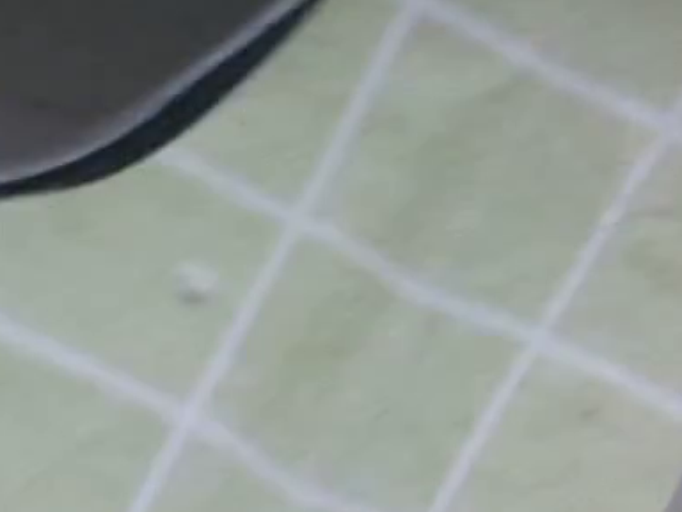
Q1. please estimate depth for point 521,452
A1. About 27.4 cm.

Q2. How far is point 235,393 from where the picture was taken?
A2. About 27.0 cm.

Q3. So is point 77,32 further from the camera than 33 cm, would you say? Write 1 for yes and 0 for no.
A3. 0

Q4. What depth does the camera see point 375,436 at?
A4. About 27.2 cm.

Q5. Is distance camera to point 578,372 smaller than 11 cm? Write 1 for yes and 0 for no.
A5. 0

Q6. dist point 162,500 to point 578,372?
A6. About 7.4 cm.

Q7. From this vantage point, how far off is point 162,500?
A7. About 27.5 cm.

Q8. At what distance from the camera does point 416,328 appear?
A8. About 26.6 cm.

